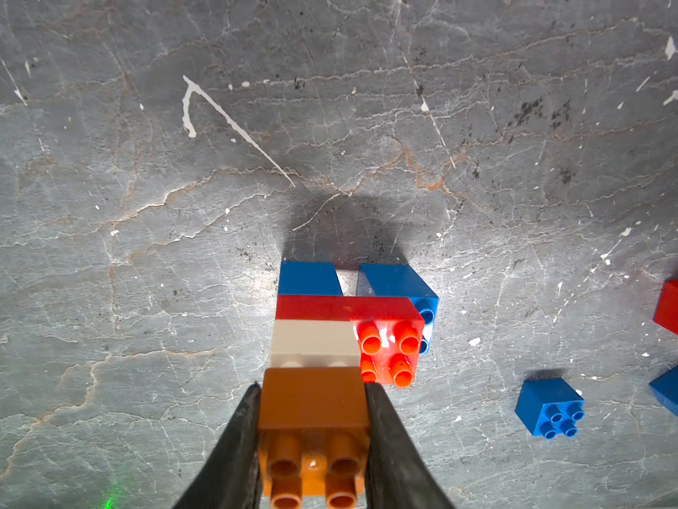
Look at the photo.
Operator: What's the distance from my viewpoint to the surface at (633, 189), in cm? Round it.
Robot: 18cm
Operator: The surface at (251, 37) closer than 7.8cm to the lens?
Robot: No
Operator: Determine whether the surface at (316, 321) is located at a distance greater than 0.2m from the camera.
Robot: No
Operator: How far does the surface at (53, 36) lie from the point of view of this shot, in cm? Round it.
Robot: 11cm
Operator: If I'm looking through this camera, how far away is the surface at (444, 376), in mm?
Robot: 220mm
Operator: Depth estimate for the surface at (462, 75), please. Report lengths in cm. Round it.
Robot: 14cm
